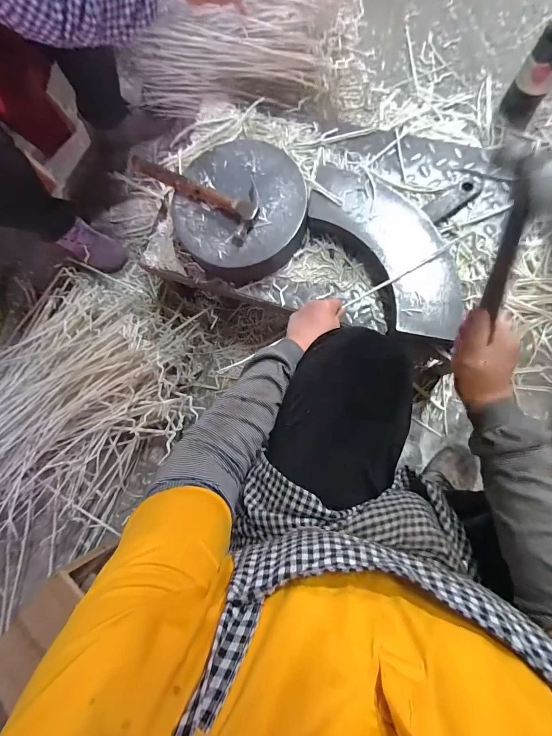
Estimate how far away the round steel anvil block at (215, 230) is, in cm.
63.4
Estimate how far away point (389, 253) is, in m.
0.576
